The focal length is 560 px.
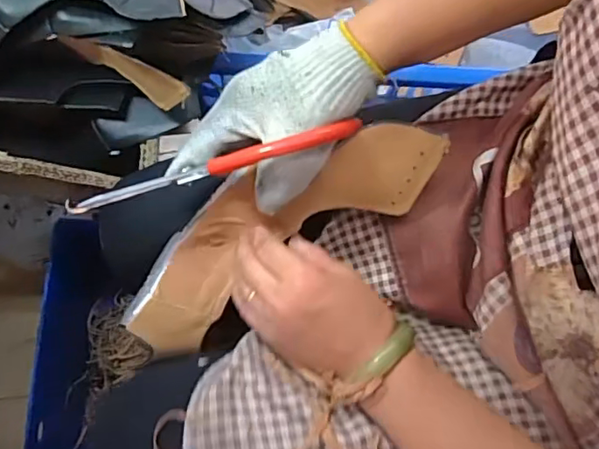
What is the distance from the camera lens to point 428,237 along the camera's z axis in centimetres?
40.9

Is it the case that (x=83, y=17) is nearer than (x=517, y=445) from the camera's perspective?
No

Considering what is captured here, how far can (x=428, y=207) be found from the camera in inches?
16.06

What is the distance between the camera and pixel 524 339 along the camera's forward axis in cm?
36.2

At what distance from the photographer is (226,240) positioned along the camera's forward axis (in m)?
0.43

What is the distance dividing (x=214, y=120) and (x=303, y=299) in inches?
5.10

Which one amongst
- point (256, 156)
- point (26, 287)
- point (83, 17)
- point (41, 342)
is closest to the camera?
point (256, 156)

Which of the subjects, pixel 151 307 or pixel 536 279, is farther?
pixel 151 307

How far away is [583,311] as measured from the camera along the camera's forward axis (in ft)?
1.10

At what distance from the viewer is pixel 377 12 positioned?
0.35m

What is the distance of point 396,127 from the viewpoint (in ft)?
1.16

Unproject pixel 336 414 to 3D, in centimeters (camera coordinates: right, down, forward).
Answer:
(2.4, 12.3, 36.7)

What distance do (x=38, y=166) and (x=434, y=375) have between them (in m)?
0.37

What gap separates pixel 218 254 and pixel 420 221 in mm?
153

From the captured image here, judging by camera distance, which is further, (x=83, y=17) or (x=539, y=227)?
(x=83, y=17)

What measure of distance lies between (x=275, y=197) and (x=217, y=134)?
56 millimetres

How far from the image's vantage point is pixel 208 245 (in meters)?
0.43

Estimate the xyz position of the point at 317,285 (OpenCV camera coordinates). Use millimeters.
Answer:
(11, 38, 349)

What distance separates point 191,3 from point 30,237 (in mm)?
612

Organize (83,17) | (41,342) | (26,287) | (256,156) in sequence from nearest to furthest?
(256,156) → (83,17) → (41,342) → (26,287)

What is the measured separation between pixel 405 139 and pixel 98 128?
29.6 cm

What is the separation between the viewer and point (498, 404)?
14.87 inches

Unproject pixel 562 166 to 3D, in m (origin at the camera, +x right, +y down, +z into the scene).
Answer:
(0.135, -0.030, 0.297)
